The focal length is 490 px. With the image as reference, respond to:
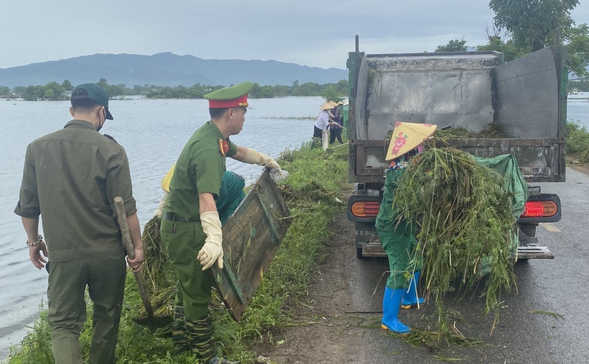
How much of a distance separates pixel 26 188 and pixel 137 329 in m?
1.42

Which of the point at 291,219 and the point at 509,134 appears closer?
the point at 291,219

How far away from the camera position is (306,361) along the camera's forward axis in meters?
3.62

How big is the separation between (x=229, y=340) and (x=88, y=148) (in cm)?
178

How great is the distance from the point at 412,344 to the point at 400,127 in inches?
68.6

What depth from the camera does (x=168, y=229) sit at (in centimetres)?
338

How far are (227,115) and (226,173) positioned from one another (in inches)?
27.5

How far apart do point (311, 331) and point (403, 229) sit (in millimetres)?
1143

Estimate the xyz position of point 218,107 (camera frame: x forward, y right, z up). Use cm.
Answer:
(339, -52, 51)

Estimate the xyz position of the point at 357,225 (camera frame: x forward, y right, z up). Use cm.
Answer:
(529, 67, -46)

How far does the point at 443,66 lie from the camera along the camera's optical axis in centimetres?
708

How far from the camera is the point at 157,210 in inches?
164

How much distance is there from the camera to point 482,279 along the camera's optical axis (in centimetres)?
512

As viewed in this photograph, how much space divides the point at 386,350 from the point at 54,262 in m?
2.41

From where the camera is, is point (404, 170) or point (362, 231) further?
point (362, 231)

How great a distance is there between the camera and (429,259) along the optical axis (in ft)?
11.8

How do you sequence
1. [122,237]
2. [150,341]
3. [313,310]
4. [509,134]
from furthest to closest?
[509,134] → [313,310] → [150,341] → [122,237]

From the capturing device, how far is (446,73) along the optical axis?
23.0 ft

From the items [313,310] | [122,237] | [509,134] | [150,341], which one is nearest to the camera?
[122,237]

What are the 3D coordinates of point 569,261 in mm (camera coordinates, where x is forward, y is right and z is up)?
(5586, 3114, -898)

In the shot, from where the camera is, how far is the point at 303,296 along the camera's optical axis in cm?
482

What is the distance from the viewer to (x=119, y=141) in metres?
22.1

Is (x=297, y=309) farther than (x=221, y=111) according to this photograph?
Yes
